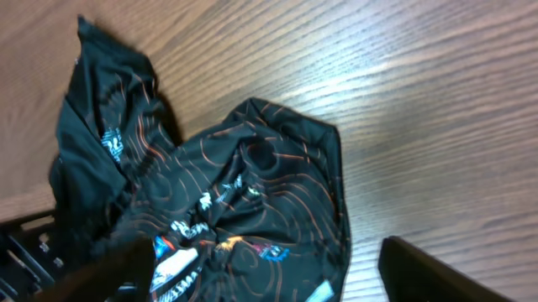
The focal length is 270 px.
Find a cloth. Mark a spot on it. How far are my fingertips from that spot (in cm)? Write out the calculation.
Where the fingertips would meet: pixel (265, 249), depth ≈ 9.5 cm
Cloth: pixel (230, 195), depth ≈ 29.1 cm
Forward = object depth - fingertip depth = 29.1 - 9.5 = 19.6 cm
Right of the fingertips ≈ -3.8 cm
Down from the fingertips ≈ 1.4 cm
Total distance = √(forward² + right² + down²) = √(19.6² + (-3.8)² + 1.4²) = 20.0 cm
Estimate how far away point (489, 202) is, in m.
0.234
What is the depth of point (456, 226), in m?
0.246
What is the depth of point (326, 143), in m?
0.266
